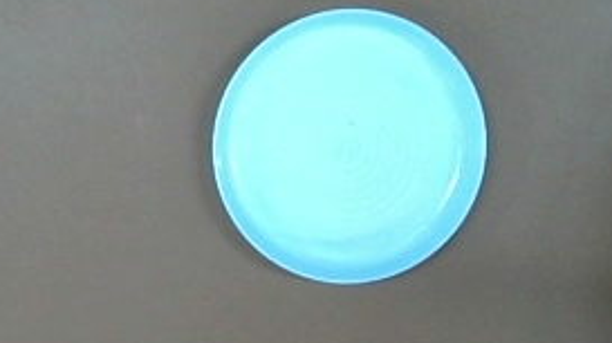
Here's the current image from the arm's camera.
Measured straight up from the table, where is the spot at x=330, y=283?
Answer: 0.7 inches
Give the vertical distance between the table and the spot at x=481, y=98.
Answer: 0.0 inches
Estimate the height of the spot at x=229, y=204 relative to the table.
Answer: 0.7 inches
